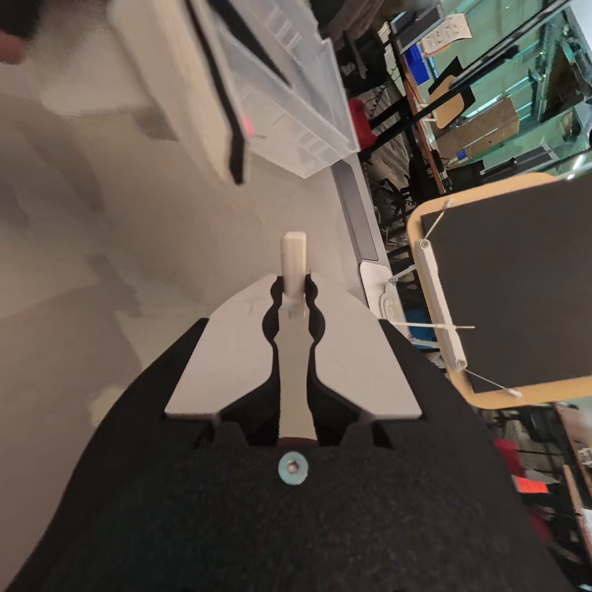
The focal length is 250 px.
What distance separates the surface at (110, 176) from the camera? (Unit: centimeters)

The camera is 20.9 cm from the surface at (110, 176).

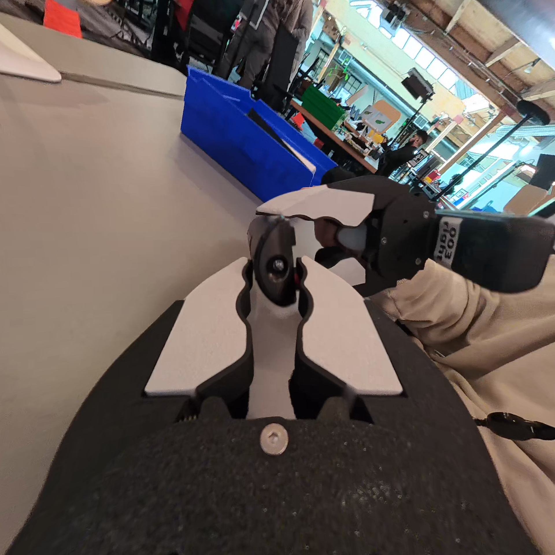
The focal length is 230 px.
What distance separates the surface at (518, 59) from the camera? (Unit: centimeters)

The camera is 423.5 cm from the surface at (518, 59).

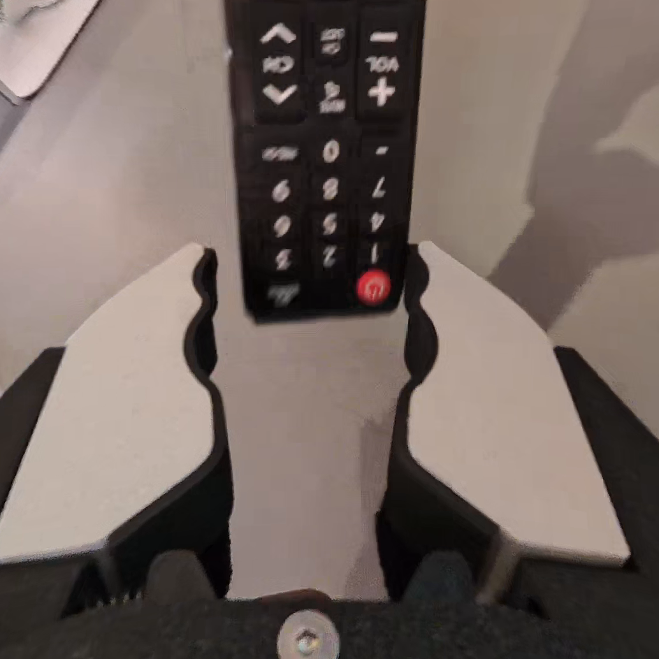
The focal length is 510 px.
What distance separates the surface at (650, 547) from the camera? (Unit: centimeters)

The camera is 6.4 cm from the surface at (650, 547).

